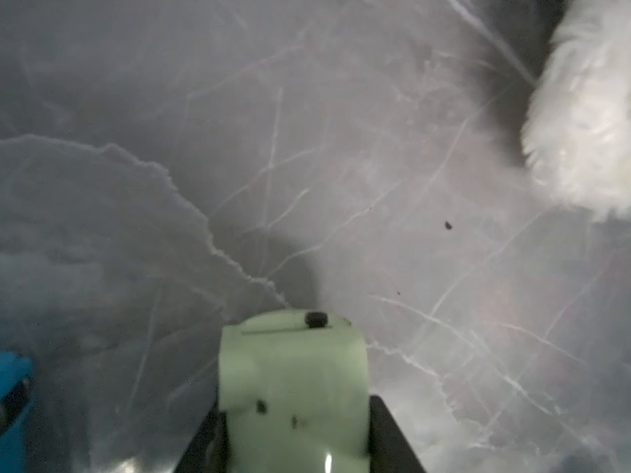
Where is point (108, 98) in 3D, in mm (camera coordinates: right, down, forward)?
(-52, -33, 80)

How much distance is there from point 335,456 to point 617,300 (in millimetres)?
158

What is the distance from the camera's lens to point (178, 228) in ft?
0.291

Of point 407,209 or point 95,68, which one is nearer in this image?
point 95,68

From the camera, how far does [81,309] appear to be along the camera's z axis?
0.083 meters

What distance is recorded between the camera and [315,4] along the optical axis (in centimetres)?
9.5

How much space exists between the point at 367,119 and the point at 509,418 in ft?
0.415

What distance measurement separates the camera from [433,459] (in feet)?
0.419

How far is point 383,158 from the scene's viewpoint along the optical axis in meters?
0.108

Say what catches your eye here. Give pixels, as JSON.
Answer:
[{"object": "pale green flashlight", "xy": [292, 388]}]

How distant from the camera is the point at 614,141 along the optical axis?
9.3cm

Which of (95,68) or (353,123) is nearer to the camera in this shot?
(95,68)

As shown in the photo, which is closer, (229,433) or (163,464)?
(229,433)

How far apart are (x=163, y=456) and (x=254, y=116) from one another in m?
0.094

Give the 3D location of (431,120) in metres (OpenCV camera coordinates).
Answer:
(0.039, -0.037, 0.112)

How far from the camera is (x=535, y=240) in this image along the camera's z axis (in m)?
0.134

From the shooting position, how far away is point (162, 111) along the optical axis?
0.085 meters

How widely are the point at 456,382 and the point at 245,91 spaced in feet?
0.399
